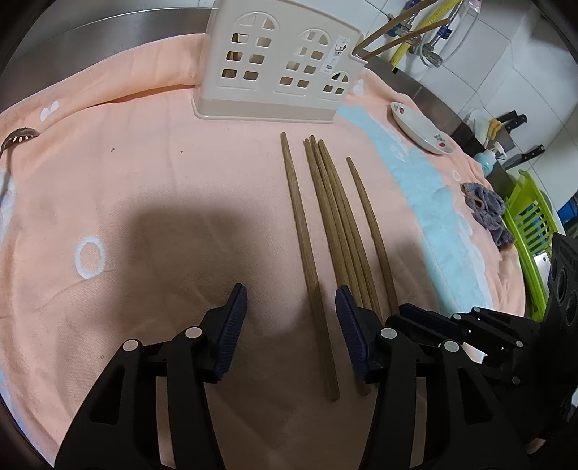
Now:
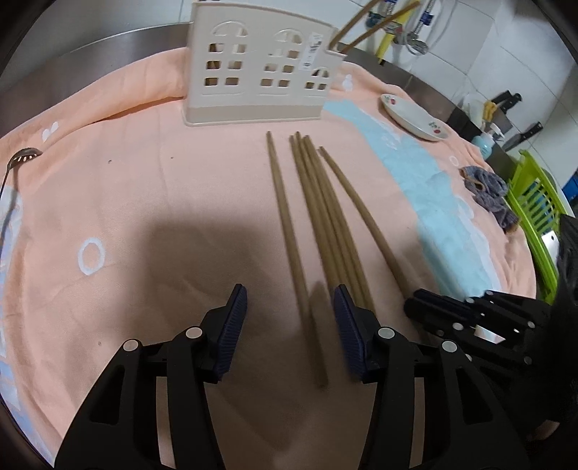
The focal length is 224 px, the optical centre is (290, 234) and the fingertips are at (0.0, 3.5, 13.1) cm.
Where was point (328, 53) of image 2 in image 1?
[352, 58]
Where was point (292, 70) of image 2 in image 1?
[313, 71]
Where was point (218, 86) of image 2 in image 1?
[236, 80]
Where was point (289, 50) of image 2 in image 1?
[313, 50]
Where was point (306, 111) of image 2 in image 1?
[320, 114]
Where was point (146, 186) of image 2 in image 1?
[152, 181]
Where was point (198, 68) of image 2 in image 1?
[217, 58]
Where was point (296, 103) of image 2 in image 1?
[312, 105]
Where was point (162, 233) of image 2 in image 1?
[167, 232]
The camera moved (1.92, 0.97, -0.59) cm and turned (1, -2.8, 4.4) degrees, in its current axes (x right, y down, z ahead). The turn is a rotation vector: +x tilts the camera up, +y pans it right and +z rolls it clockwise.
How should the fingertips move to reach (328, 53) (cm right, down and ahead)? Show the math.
In image 1: (352, 58)
Lens distortion: too large to triangulate
Depth ≈ 19.7 cm
Right of the camera ≈ 4.4 cm
Down from the camera ≈ -21.4 cm
Offset = (right, down, depth) - fingertips = (4.4, -21.4, 19.7) - (0.0, 3.5, 13.1) = (4.4, -24.9, 6.6) cm
Between the fingers? no
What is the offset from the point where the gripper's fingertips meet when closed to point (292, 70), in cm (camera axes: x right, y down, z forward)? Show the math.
In image 1: (313, 71)
Lens distortion: too large to triangulate
Depth ≈ 20.2 cm
Right of the camera ≈ 0.2 cm
Down from the camera ≈ -18.4 cm
Offset = (right, down, depth) - fingertips = (0.2, -18.4, 20.2) - (0.0, 3.5, 13.1) = (0.2, -21.9, 7.1) cm
Between the fingers? no
